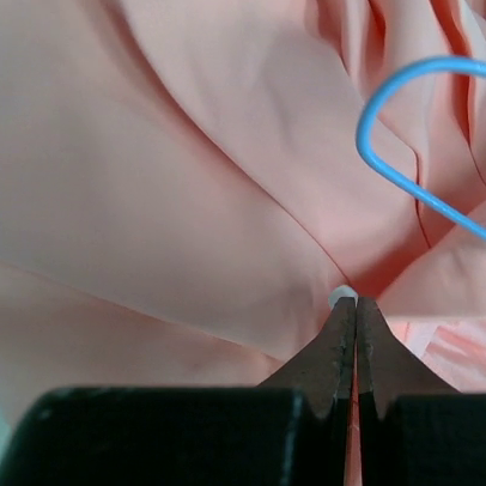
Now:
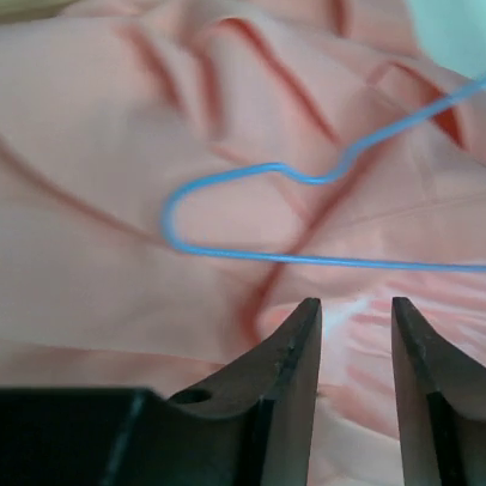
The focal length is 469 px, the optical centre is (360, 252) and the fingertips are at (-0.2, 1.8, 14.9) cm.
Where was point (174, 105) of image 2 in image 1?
[331, 40]
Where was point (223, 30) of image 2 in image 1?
out of view
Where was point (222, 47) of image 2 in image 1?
out of view
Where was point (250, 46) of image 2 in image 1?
out of view
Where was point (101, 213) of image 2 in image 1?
[219, 147]
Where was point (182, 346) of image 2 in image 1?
[261, 336]
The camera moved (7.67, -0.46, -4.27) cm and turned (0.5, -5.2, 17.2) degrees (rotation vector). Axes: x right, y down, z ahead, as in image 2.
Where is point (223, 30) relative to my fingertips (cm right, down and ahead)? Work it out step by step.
Same point in image 1: out of view, so can't triangulate
Depth by eye: about 22.3 cm
Right of the camera: about -6.6 cm
Down from the camera: about -10.7 cm
From the fingertips = (right, down, depth) - fingertips = (-6.6, -10.7, 22.3) - (-0.2, 1.8, 14.9) = (-6.4, -12.5, 7.4) cm
Would the fingertips close on that exact spot? no
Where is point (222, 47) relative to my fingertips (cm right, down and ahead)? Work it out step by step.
Same point in image 1: out of view, so can't triangulate
Depth by eye: about 22.1 cm
Right of the camera: about -6.6 cm
Down from the camera: about -9.8 cm
From the fingertips = (right, down, depth) - fingertips = (-6.6, -9.8, 22.1) - (-0.2, 1.8, 14.9) = (-6.4, -11.6, 7.2) cm
Would the fingertips close on that exact spot? no
